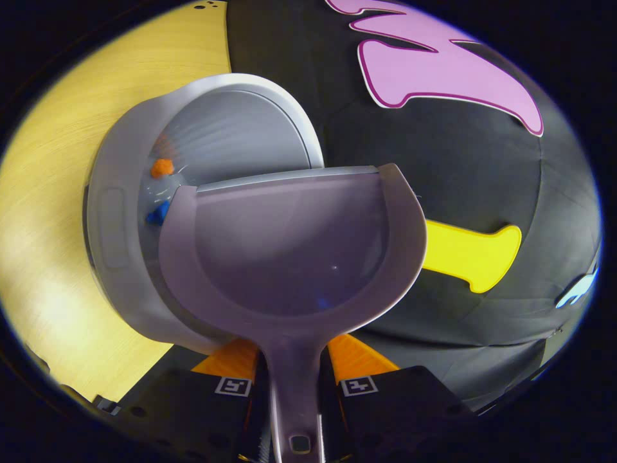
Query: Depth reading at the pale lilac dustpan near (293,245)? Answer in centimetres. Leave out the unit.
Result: 16.3
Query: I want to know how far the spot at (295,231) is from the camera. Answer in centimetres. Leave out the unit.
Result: 16.5
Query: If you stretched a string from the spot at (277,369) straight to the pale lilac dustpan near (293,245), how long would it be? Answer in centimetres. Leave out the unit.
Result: 10.5
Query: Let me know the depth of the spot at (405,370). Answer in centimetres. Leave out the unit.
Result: 6.4
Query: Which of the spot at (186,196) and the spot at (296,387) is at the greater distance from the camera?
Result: spot at (186,196)
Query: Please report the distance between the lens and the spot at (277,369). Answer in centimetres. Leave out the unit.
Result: 8.4
